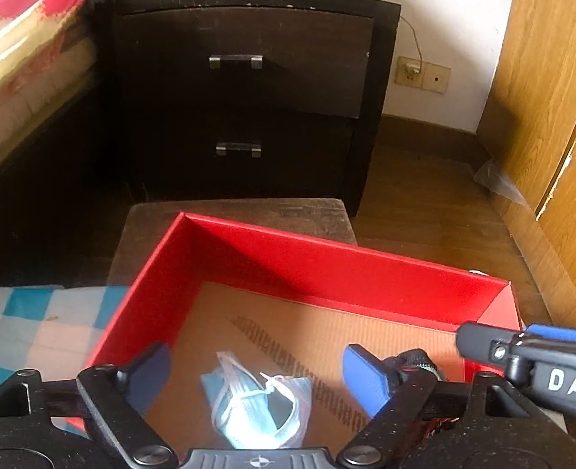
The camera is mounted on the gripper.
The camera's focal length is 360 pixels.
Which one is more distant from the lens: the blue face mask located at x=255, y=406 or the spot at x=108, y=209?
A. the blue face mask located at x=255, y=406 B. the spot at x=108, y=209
B

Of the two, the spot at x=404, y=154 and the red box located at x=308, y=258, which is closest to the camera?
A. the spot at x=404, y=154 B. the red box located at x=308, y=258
B

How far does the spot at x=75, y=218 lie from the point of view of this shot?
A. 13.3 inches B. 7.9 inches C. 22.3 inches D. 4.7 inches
C

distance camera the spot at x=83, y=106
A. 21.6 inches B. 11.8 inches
A

